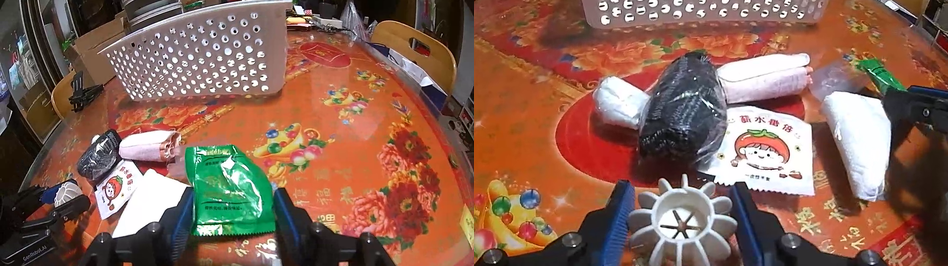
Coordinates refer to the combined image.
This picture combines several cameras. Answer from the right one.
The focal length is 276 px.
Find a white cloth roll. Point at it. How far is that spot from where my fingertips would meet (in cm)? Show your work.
Where the fingertips would meet: pixel (681, 188), depth ≈ 13.1 cm
White cloth roll: pixel (619, 105), depth ≈ 15.7 cm
Forward = object depth - fingertip depth = 15.7 - 13.1 = 2.6 cm
Right of the fingertips ≈ -3.6 cm
Down from the fingertips ≈ -4.1 cm
Straight-line distance = √(forward² + right² + down²) = √(2.6² + (-3.6)² + (-4.1)²) = 6.0 cm
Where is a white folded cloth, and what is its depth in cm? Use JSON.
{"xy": [860, 138], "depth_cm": 13.7}
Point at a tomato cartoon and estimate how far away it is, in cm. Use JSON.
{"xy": [768, 154], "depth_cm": 15.0}
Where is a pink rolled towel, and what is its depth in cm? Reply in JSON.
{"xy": [764, 80], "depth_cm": 17.6}
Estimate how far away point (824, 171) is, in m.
0.154
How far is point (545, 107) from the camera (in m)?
0.188
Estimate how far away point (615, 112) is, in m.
0.157
